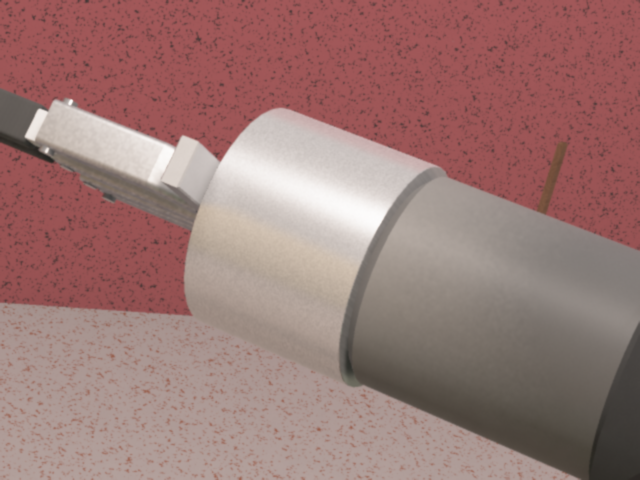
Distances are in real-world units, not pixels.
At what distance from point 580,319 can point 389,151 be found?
0.258 ft

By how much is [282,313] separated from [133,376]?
8.250ft

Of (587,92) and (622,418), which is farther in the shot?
(587,92)

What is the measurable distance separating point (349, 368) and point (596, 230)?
2.919 metres

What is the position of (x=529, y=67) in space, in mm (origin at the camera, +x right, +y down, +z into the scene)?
(361, -297, 3184)

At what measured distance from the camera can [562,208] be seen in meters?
3.341

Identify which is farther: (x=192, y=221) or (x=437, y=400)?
(x=192, y=221)

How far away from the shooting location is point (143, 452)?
2791 mm

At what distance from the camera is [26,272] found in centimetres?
309.3

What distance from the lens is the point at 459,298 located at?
0.479 m

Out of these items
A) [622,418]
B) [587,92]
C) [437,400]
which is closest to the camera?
[622,418]

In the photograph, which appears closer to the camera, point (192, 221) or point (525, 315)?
point (525, 315)

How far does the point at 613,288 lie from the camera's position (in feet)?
1.549

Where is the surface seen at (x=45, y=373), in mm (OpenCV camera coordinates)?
(-436, 212, 2933)

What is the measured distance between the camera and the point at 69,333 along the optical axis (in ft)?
10.062

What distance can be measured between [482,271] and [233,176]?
74 mm

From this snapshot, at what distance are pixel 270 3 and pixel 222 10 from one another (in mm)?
80

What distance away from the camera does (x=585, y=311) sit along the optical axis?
0.469m

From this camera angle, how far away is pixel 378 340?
0.490m

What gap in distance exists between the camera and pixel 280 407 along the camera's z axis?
3.010 m

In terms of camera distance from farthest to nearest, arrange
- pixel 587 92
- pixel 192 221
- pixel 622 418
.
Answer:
pixel 587 92, pixel 192 221, pixel 622 418

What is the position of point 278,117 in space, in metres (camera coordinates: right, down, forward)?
(-0.012, -0.034, 0.519)

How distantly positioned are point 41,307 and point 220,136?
1.383 ft
